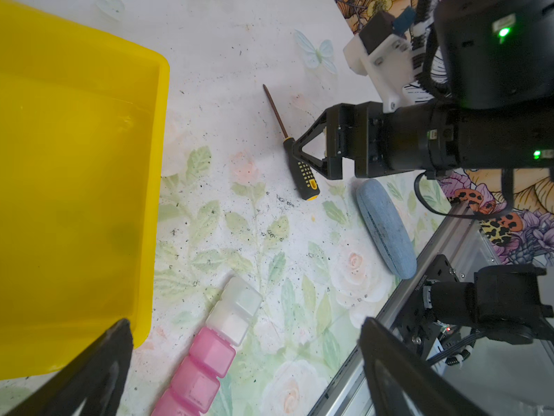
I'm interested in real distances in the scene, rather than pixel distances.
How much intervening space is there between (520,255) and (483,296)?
0.359 metres

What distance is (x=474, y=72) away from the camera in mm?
156

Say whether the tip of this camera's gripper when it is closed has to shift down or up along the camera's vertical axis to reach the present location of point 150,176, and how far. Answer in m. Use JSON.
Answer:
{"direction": "up", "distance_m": 0.072}

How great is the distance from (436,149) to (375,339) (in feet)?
0.546

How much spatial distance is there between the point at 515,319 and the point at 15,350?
47.9 centimetres

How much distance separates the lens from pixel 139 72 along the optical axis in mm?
215

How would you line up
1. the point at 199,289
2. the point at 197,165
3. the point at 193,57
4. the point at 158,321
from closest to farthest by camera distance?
the point at 158,321 < the point at 199,289 < the point at 197,165 < the point at 193,57

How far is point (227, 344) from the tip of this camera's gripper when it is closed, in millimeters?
162

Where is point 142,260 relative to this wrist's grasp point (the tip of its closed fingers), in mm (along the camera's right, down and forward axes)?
(-87, -13, 65)

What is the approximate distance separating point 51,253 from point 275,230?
9.05 inches

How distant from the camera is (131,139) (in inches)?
9.28

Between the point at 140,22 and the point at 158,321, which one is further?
the point at 140,22

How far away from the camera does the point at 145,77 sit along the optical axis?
8.65 inches

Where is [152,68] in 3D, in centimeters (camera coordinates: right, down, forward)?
(-12.2, -12.7, 21.2)

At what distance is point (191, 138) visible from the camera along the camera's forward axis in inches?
10.73

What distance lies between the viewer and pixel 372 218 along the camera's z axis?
379 millimetres

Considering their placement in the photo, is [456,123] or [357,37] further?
[357,37]

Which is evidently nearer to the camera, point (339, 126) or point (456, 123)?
point (456, 123)

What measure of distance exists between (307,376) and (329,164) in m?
0.234

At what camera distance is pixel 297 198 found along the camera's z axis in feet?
1.100

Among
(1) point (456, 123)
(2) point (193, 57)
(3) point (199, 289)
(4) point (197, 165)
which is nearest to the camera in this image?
(1) point (456, 123)

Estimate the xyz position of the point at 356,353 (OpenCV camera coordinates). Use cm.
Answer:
(10.5, 18.4, 33.4)

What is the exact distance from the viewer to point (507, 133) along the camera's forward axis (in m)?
0.173

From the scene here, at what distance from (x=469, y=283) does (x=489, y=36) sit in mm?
360

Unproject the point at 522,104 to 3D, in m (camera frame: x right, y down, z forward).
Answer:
(0.155, -0.062, 0.167)

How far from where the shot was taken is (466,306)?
1.230 feet

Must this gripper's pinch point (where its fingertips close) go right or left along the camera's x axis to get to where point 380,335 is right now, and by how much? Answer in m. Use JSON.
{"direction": "right", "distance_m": 0.048}
